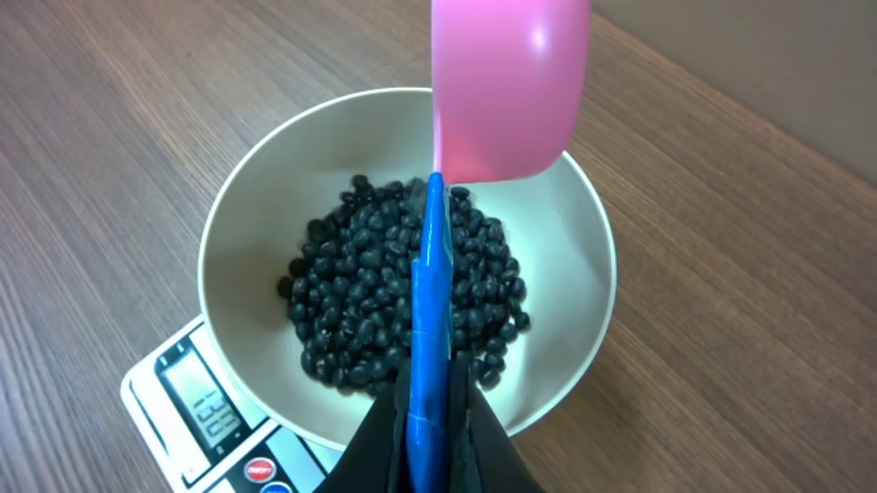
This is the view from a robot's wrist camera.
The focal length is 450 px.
How wide is the display, for grasping purposes?
That'd be about 1.9 centimeters.
Compute the depth of the scale in camera coordinates.
Close to 21.8 centimeters.
If I'm looking through this camera, how far away is the small red label?
Roughly 21.4 centimeters.
When you look at this picture and think about how far things are from the camera, which would you say is nearer, the display or the pink scoop?
The pink scoop.
